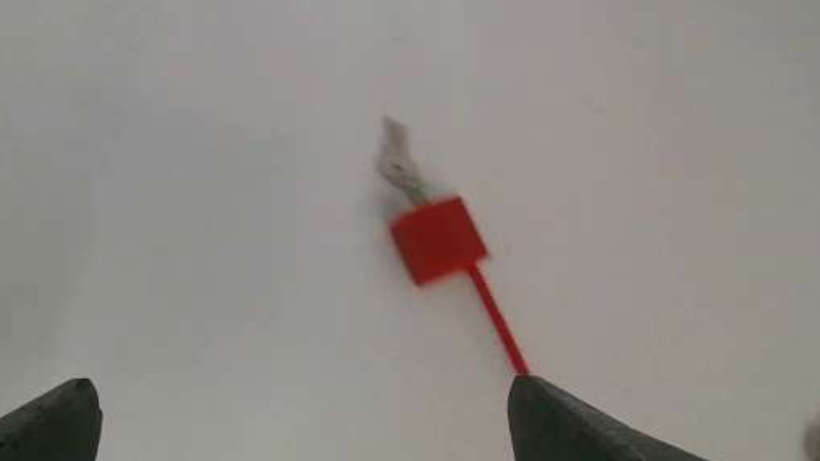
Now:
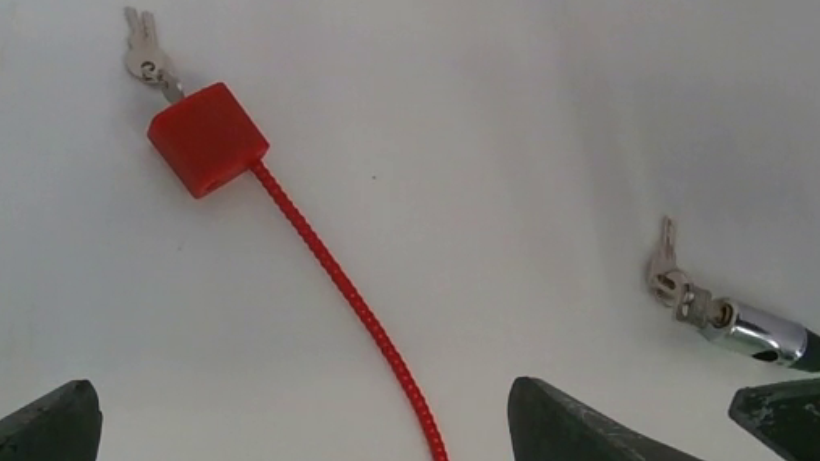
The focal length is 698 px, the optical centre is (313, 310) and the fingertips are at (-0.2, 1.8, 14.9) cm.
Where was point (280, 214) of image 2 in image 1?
[486, 314]
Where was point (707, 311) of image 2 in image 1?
out of view
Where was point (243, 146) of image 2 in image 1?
[466, 252]
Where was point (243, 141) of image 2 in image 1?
[467, 248]
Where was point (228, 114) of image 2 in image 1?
[459, 223]
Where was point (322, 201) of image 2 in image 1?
[522, 312]
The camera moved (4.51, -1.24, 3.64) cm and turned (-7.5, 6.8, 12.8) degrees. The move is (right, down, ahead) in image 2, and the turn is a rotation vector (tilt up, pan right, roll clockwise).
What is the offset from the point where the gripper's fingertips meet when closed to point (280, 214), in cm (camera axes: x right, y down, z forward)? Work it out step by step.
In image 1: (486, 314)
Lens distortion: small
With the camera's turn undone = (486, 314) rotated by (7.5, -6.8, -12.8) degrees = (389, 195)
Disparity in x = 389 − 280 = 109 px
Pixels from centre = 389 − 313 = 76 px
Depth = (focal length × move right − pixels from centre × move ahead) / disparity = (698 × 4.51 − 76 × 3.64) / 109 = (3147.98 − 276.64) / 109 = 2871.34 / 109 = 26.3 cm
Right of the camera = (x − centre x) × depth / focal length = (280 − 313) × 26.3 / 698 = -1.2 cm
Down from the camera = (y − centre y) × depth / focal length = (214 − 310) × 26.3 / 698 = -3.6 cm
Offset = (right, down, depth) − fingertips = (-1.2, -3.6, 26.3) − (-0.2, 1.8, 14.9) = (-1.0, -5.4, 11.4) cm
Between the fingers? no
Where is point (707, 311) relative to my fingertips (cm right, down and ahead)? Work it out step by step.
In image 1: out of view, so can't triangulate
Depth by eye ≈ 31.1 cm
Right of the camera ≈ 17.7 cm
Down from the camera ≈ 0.0 cm
Offset = (right, down, depth) − fingertips = (17.7, 0.0, 31.1) − (-0.2, 1.8, 14.9) = (17.9, -1.8, 16.2) cm
Between the fingers? no
